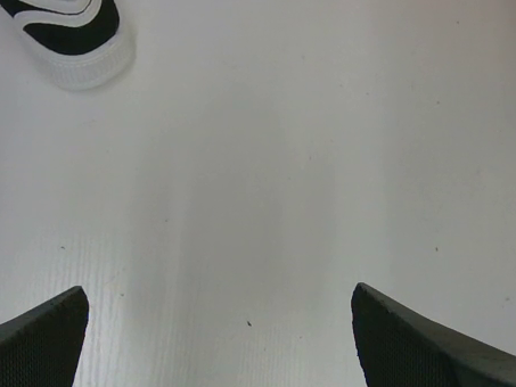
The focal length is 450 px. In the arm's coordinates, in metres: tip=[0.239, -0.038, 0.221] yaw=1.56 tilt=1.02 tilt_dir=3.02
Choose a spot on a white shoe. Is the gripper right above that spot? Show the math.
White shoe: at (79, 42)
Going straight down, the gripper lands at: (174, 296)
Gap right in the picture ≈ -0.073 m
Gap up in the picture ≈ 0.178 m
Picture right, in the arm's axes = (cos(yaw), sin(yaw)) = (cos(1.56), sin(1.56)) = (0.011, 1.000)
Picture up, in the arm's axes = (-sin(yaw), cos(yaw)) = (-1.000, 0.011)
Move = gap right · picture right + gap up · picture up = -0.073 · (0.011, 1.000) + 0.178 · (-1.000, 0.011) = (-0.179, -0.071) m
Target = tip + move = (0.239, -0.038) + (-0.179, -0.071) = (0.060, -0.109) m
Length of the move = √((-0.179)² + (-0.071)²) = 0.193 m
Lined up (within 0.02 m)? 0.193 ≥ 0.02, so no
